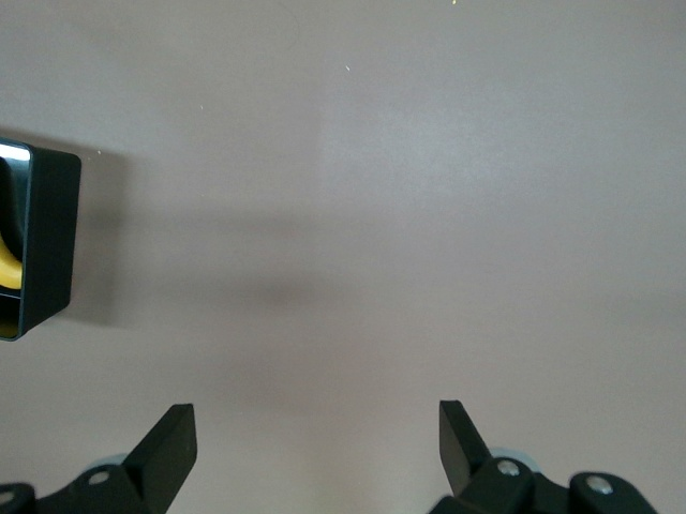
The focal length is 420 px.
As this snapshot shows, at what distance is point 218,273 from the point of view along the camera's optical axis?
23.11 inches

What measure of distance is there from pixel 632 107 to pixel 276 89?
463 mm

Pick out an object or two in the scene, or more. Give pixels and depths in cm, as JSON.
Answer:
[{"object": "box", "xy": [48, 246], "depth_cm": 52.3}]

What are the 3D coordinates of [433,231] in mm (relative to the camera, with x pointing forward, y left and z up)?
(568, -120, 37)

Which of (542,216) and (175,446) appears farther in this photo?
(542,216)

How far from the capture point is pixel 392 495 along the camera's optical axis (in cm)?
64.8

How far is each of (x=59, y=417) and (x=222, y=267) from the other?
14.23 inches

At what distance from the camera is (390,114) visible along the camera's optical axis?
54.0 centimetres

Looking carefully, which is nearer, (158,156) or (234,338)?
(158,156)

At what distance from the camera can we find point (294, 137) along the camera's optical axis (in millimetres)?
549

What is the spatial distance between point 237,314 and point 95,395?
263mm

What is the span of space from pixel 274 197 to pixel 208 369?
0.276 meters

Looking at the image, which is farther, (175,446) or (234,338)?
(234,338)

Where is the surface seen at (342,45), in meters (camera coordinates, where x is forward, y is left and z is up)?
(0.526, 0.004, 0.272)

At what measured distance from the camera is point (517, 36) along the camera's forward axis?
51.9cm

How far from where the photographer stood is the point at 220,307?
0.597 meters

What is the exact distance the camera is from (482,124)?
0.540 m

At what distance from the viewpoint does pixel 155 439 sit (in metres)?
0.122
